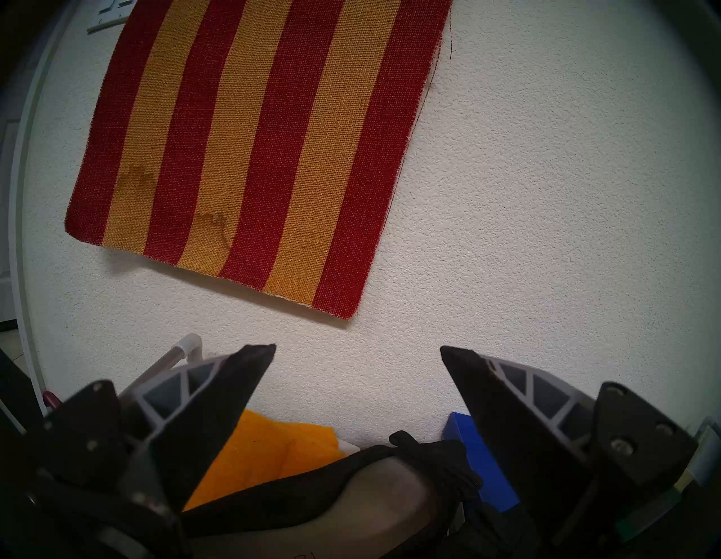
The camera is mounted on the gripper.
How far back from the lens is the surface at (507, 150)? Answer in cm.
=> 24.5
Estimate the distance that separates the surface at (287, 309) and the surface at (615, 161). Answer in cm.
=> 38.8
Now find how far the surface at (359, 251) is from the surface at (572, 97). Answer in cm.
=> 26.5
